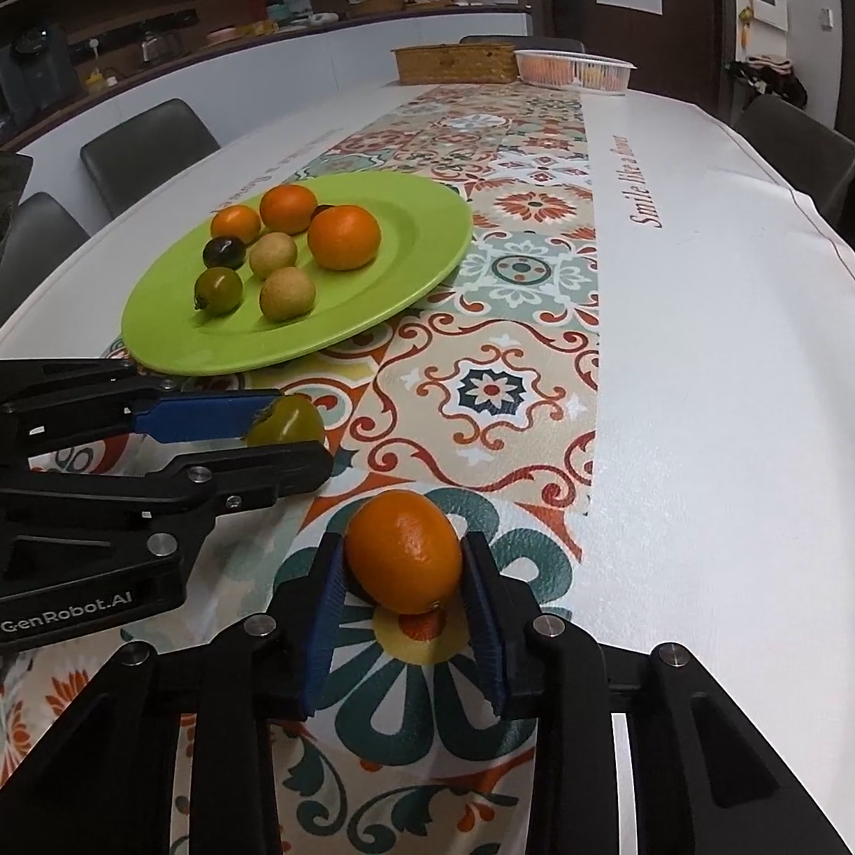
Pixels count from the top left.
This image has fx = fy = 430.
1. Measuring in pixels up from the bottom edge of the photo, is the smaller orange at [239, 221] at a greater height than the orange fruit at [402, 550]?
Yes
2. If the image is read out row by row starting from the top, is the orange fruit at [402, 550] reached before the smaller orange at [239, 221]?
No
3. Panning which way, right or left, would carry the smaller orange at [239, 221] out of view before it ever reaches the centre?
Right
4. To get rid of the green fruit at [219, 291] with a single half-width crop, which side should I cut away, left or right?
Left
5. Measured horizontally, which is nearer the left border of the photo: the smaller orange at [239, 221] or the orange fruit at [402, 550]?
The smaller orange
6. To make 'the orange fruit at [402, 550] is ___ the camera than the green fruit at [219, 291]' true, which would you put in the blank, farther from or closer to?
Closer to
